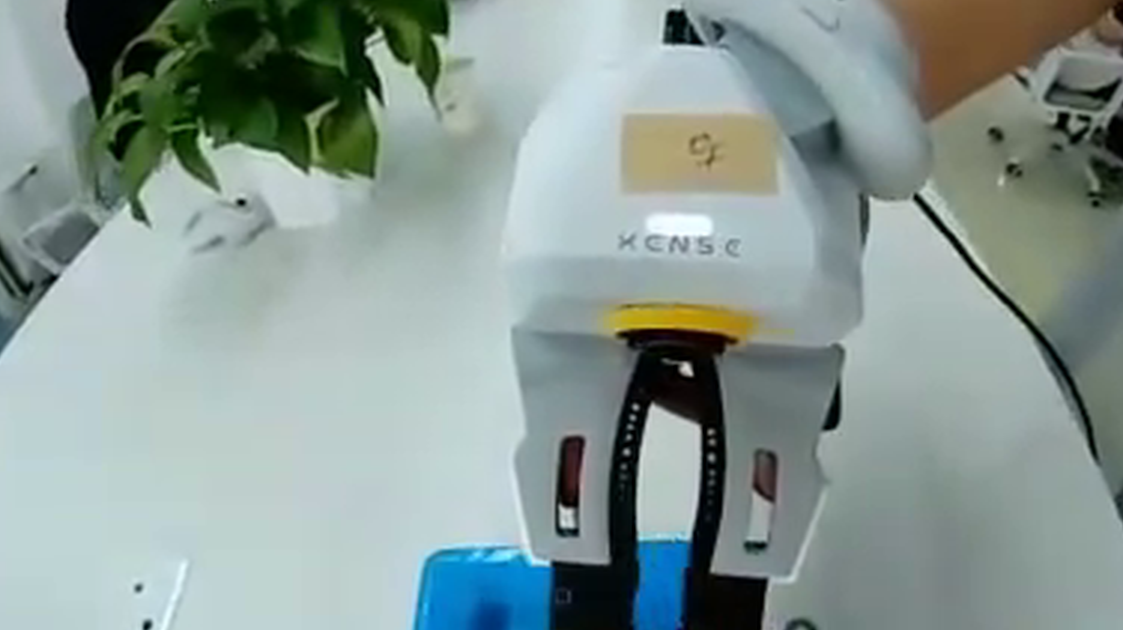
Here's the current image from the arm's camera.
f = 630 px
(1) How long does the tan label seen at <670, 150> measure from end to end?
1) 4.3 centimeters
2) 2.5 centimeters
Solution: 2) 2.5 centimeters
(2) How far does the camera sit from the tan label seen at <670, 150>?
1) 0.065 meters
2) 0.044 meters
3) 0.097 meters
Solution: 3) 0.097 meters
